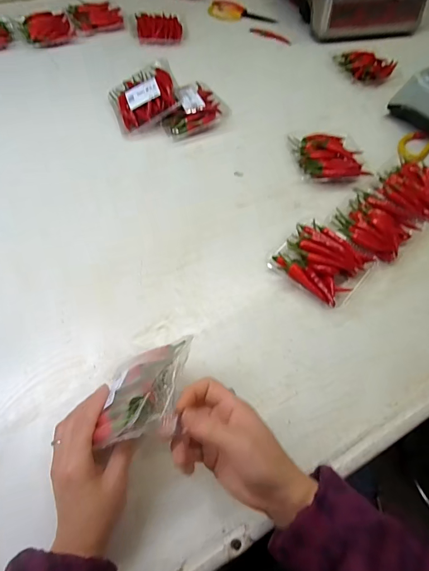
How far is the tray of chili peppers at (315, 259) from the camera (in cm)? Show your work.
Opposite edges: (286, 239), (353, 288)
Real size ≈ 11.7 cm
Apparent size = √((353 - 286)² + (288 - 239)²) = 83 px
Focal length ≈ 370 px
Depth = focal length × real size / apparent size = 370 × 11.7 / 83 = 52.2 cm
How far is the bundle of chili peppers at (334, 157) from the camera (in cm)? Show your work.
Opposite edges: (288, 137), (370, 174)
Real size ≈ 15.8 cm
Apparent size = √((370 - 288)² + (174 - 137)²) = 90 px
Depth = focal length × real size / apparent size = 370 × 15.8 / 90 = 65.0 cm
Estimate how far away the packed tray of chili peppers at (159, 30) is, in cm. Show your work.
Opposite edges: (135, 27), (183, 30)
Real size ≈ 10.9 cm
Apparent size = √((183 - 135)² + (30 - 27)²) = 48 px
Depth = focal length × real size / apparent size = 370 × 10.9 / 48 = 84.0 cm
